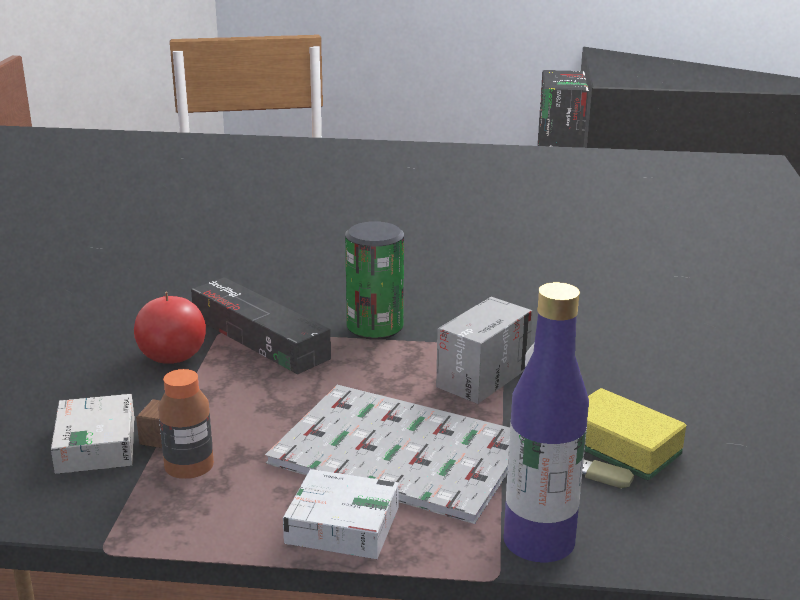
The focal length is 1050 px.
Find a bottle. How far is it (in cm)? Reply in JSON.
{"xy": [185, 426], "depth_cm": 93.5}
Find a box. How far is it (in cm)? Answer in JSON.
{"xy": [93, 434], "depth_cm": 97.4}
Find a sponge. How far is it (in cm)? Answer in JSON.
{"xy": [632, 434], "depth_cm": 96.9}
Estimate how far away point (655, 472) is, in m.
0.967
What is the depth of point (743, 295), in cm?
131.9
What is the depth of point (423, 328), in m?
1.232
